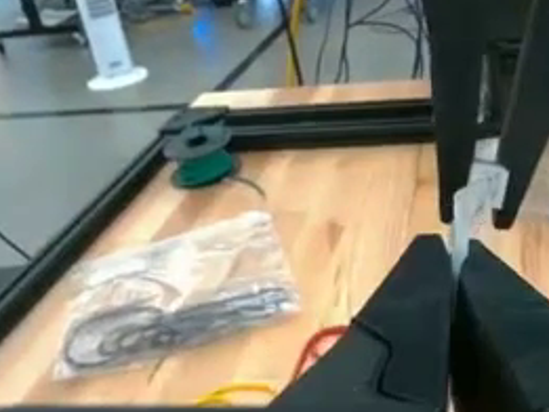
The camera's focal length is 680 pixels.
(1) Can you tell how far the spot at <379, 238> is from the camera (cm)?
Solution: 54
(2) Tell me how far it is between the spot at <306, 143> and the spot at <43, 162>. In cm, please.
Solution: 232
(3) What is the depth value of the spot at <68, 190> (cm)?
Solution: 255
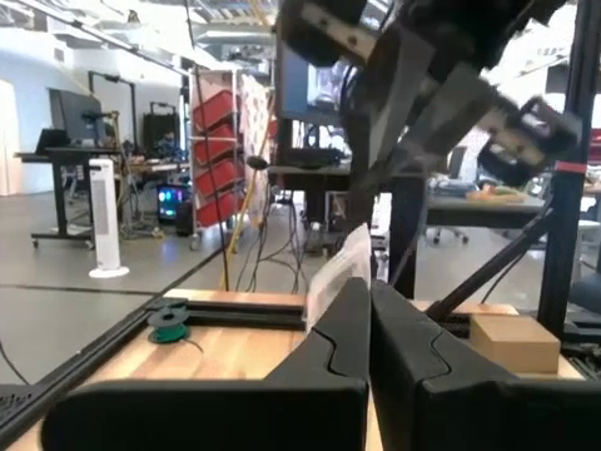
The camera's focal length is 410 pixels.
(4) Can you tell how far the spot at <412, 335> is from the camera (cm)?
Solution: 7
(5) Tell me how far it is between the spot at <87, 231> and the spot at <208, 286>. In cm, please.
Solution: 173
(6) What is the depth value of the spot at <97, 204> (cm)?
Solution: 338
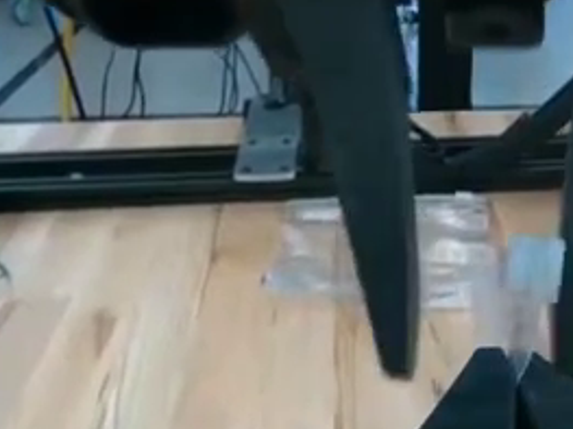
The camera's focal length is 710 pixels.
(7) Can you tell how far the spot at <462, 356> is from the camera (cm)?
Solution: 42
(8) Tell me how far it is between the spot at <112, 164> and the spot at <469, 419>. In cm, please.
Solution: 61
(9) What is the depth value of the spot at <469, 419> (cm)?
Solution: 8
